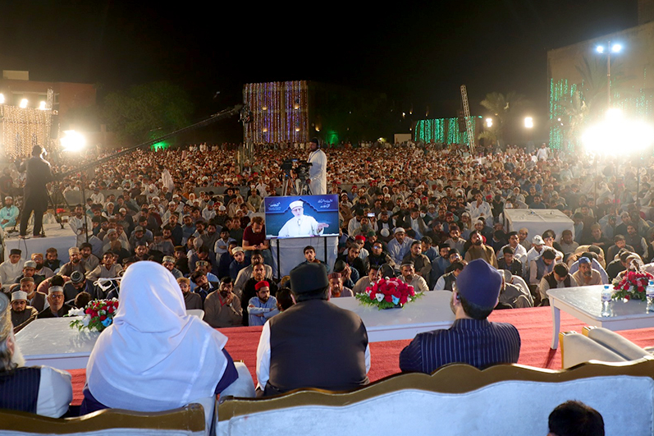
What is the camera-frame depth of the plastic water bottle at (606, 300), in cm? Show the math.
Opposite edges: (606, 284), (606, 316)
Actual span parallel to the image plane ≈ 25.8 cm
Span in the image = 316 − 284 = 32 px
Focal length ≈ 560 px
Depth = focal length × actual span ÷ span in the image = 560 × 25.8 ÷ 32 = 451.5 cm
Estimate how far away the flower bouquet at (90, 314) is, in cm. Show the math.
Opposite edges: (67, 314), (115, 314)
Actual span parallel to the image plane ≈ 34.5 cm
Span in the image = 115 − 67 = 48 px
Depth = focal length × actual span ÷ span in the image = 560 × 34.5 ÷ 48 = 402.5 cm
